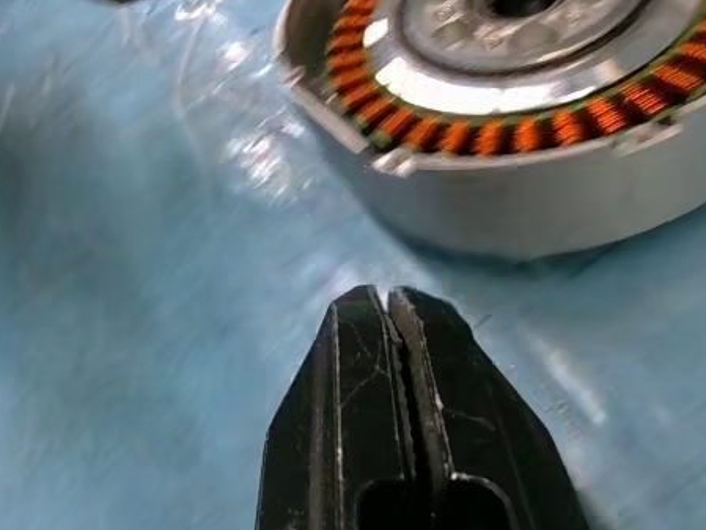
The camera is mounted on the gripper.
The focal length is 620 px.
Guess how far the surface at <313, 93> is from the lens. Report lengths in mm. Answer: 128
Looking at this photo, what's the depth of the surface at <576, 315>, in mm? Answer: 110
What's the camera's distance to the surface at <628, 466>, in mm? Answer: 95
